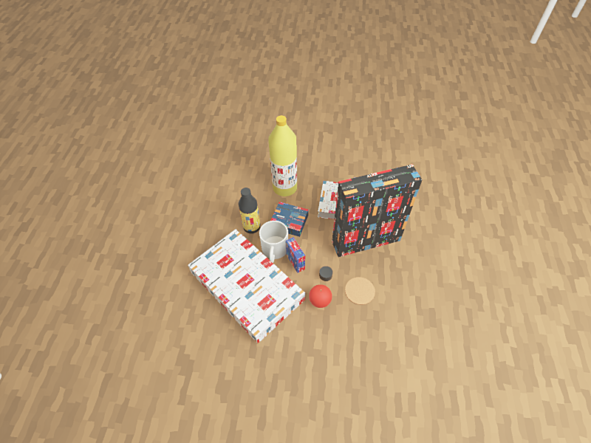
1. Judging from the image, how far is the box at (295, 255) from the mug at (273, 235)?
About 0.5 feet.
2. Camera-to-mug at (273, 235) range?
4.3 feet, roughly.
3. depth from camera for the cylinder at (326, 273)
4.0 feet from the camera.
